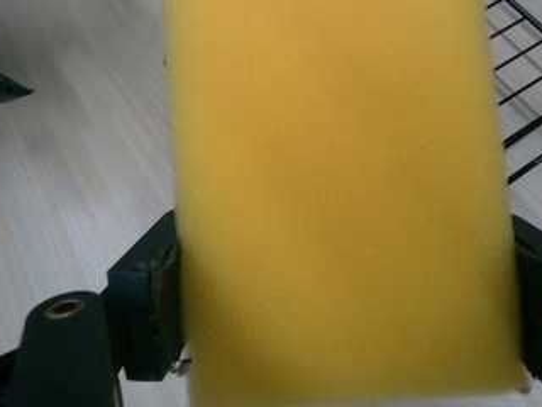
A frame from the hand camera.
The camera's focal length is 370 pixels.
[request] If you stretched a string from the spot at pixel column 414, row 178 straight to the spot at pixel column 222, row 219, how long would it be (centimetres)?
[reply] 3.9 cm.
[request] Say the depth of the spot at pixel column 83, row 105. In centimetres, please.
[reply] 25.4 cm.
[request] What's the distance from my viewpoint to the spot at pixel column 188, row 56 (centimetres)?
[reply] 7.7 cm.
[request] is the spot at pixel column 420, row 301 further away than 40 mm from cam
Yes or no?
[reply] Yes.
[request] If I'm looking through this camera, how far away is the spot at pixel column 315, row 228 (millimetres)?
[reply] 73 mm.
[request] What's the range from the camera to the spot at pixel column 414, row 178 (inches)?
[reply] 2.8 in.
